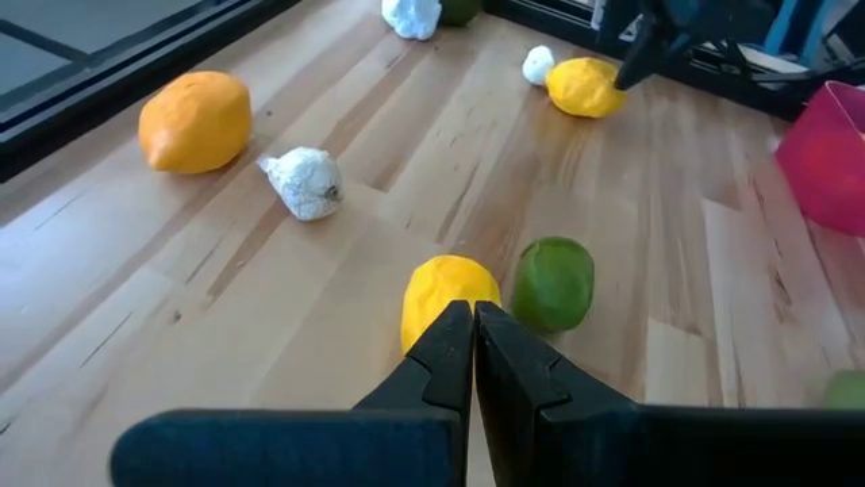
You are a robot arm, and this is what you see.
between the green fruit located at (554, 279) and the yellow lemon located at (581, 79) which is further from camera
(a) the yellow lemon
(b) the green fruit
a
Before I do anything, I need to know how wide the green fruit located at (554, 279) is.
(a) 0.7 in
(b) 1.6 in
b
To pick up the yellow lemon located at (581, 79), how wide is it across?
(a) 2.1 in
(b) 3.8 in
a
